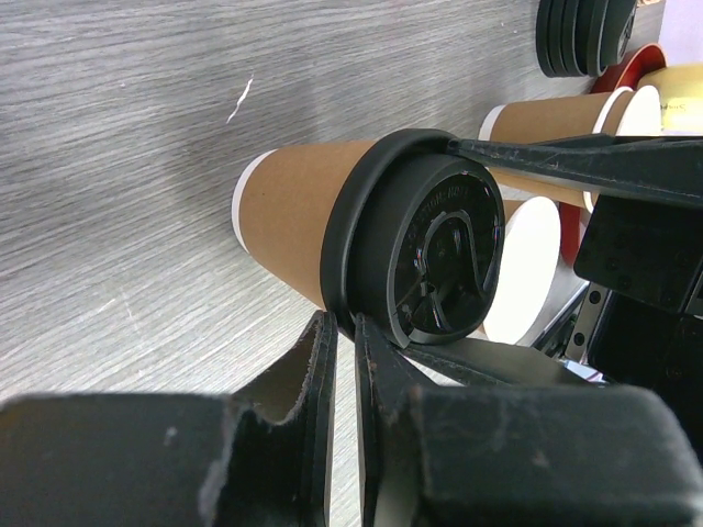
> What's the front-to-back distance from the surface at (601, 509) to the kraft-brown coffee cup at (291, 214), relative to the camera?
Around 13.0 cm
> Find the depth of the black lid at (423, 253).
Around 14.9 cm
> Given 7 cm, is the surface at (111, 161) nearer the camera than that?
No
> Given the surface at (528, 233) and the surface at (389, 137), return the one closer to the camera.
The surface at (389, 137)
